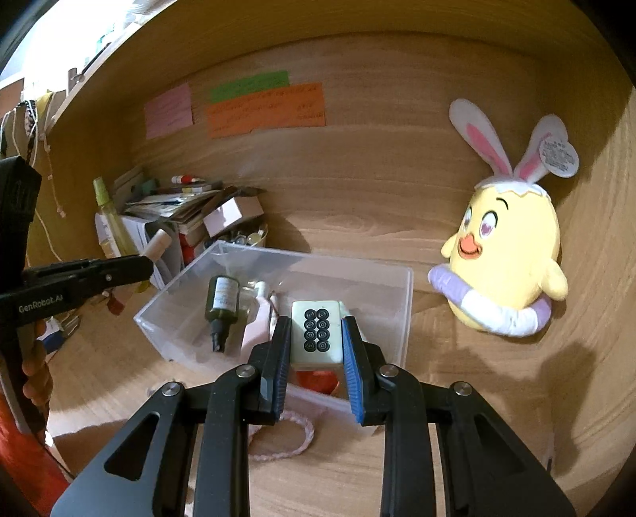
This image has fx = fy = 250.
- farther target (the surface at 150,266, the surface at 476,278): surface at 476,278
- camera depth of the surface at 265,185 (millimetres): 387
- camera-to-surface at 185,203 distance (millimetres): 322
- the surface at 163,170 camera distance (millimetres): 425
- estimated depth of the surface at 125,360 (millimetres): 248
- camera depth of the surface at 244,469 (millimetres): 43
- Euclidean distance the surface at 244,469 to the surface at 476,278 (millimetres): 246
